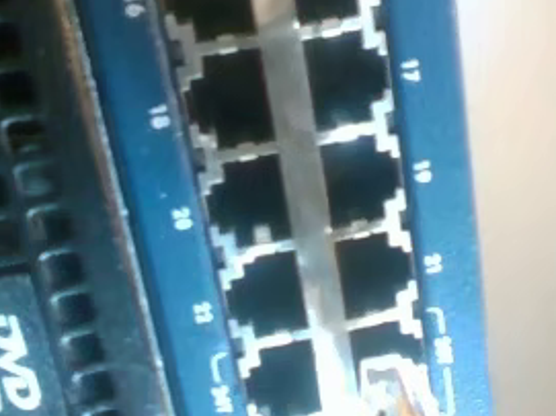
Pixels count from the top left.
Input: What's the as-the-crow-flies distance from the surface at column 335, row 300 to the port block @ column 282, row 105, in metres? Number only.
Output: 0.029
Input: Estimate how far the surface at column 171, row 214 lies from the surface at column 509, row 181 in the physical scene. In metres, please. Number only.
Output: 3.493
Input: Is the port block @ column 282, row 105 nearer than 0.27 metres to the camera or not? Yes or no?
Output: yes
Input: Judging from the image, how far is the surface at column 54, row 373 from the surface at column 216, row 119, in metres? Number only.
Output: 0.036
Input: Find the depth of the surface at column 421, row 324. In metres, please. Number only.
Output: 0.173
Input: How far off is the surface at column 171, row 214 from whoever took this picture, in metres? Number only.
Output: 0.160
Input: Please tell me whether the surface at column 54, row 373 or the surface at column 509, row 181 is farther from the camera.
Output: surface at column 509, row 181
